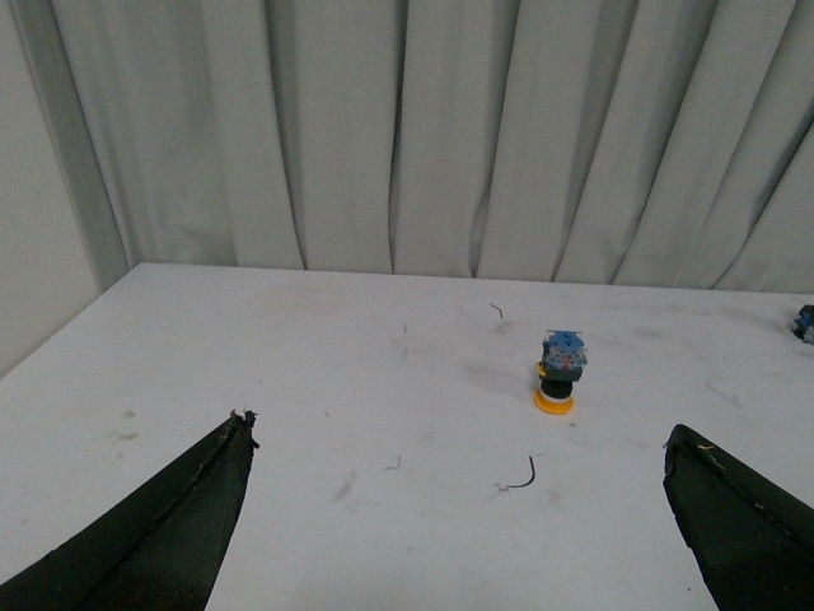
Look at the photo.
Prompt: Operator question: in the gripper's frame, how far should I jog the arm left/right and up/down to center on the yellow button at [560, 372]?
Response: 5.1 inches to the right; 8.2 inches down

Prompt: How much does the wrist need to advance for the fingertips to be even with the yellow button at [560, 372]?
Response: 11.5 inches

